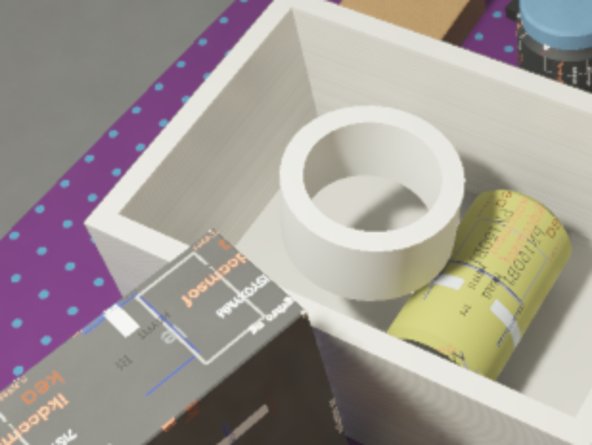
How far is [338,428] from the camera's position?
23.46 inches

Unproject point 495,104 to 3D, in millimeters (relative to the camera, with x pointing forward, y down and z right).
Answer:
(730, -69, 116)

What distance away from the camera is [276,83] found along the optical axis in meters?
0.791

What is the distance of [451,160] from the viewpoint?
2.267 ft

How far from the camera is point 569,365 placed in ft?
2.377

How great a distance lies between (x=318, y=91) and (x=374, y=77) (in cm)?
5.8

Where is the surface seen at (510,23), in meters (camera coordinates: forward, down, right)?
(0.903, -0.143, 0.154)

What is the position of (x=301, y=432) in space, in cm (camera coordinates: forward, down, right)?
(57.3, 9.6, 0.3)

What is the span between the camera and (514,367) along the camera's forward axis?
0.730 meters

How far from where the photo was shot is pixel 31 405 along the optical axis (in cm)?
51.2

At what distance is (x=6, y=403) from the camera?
51.5 cm

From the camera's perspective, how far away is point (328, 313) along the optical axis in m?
0.636

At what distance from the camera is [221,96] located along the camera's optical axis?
2.441ft
